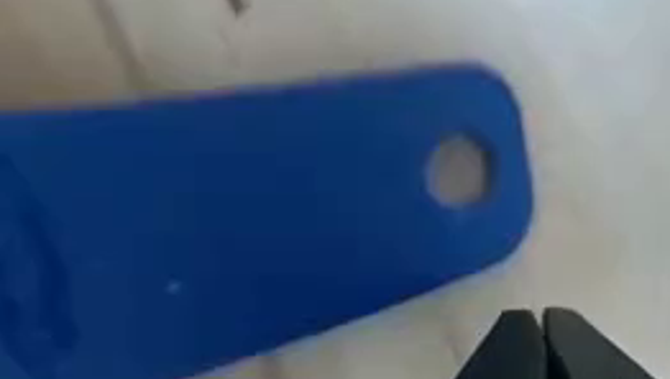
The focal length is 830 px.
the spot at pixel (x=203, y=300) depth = 114 mm
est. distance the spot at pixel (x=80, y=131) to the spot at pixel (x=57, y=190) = 8 mm
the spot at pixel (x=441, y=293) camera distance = 125 mm
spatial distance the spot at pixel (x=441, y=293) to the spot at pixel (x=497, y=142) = 25 mm
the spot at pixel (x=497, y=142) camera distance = 118 mm
